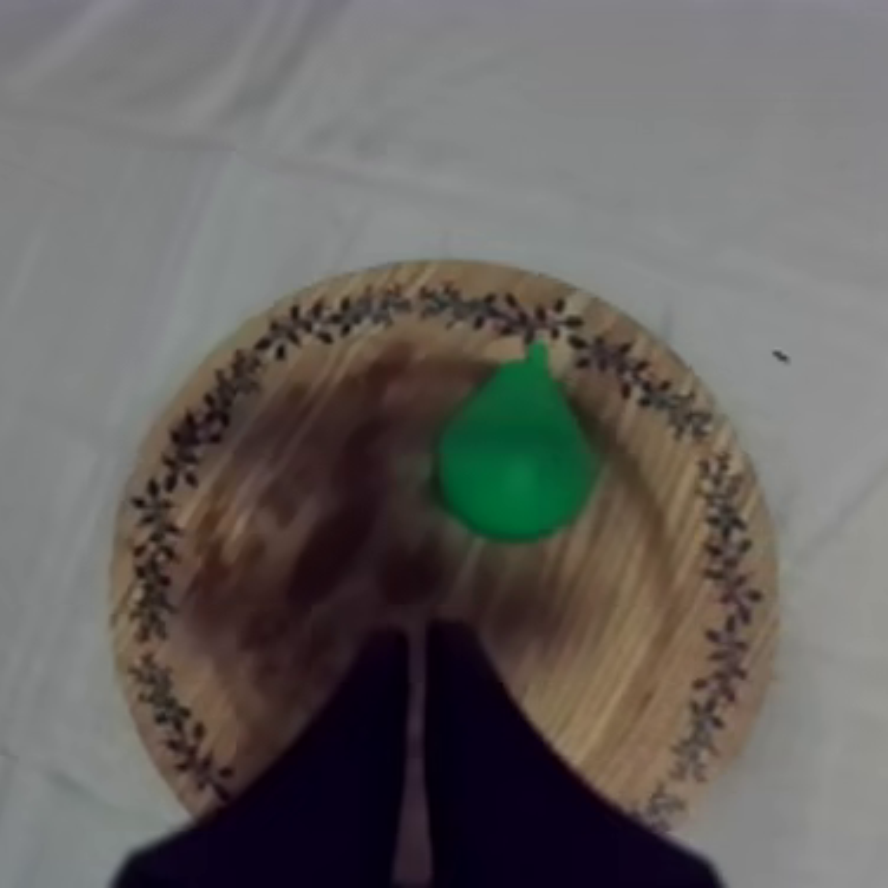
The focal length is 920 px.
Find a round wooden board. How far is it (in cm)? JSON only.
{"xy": [289, 544], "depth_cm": 41.5}
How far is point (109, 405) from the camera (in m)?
0.433
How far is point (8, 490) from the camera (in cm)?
42.9
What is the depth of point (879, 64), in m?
0.445
